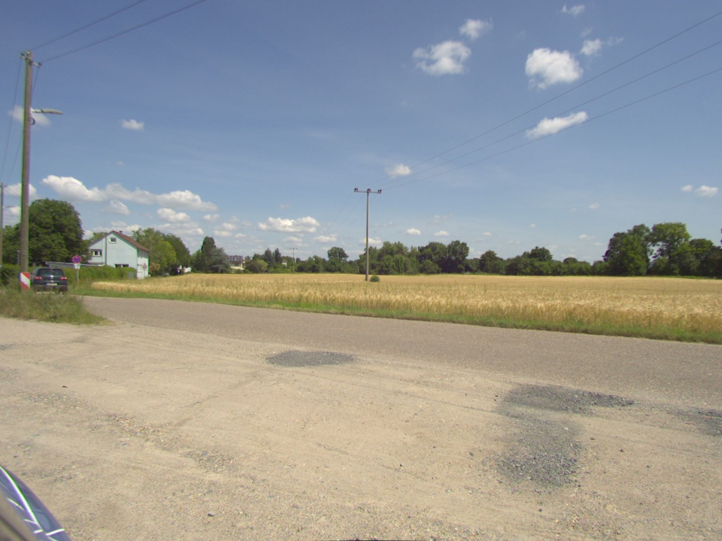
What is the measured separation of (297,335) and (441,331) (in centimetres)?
315

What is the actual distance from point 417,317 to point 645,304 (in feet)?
19.6

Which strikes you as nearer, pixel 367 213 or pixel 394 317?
pixel 394 317

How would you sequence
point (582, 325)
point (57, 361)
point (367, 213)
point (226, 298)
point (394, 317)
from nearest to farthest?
point (57, 361)
point (582, 325)
point (394, 317)
point (226, 298)
point (367, 213)

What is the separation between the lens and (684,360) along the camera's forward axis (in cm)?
662

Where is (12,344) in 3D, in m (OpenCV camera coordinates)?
(-6.89, 1.42, 9.16)

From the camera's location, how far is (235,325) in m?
11.3

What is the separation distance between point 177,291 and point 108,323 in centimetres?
1191

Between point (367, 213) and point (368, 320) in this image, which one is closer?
point (368, 320)

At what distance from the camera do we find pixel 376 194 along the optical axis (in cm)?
6198

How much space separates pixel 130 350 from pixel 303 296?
9.33 m

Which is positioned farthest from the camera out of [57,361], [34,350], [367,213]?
[367,213]

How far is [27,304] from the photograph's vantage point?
13586mm

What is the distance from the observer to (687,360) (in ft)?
21.5

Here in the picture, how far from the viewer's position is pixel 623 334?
9232 mm

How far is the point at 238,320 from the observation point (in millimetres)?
12496

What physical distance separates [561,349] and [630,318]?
4.43 m

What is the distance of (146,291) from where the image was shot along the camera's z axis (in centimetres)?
2610

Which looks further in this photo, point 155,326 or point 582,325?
point 155,326

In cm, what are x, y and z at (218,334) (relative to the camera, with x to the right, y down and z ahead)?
(-314, 137, 1004)

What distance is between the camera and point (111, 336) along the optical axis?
10079 millimetres

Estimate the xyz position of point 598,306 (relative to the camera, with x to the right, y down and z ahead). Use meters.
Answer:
(6.07, 0.89, 11.29)

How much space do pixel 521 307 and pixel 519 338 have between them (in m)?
3.50
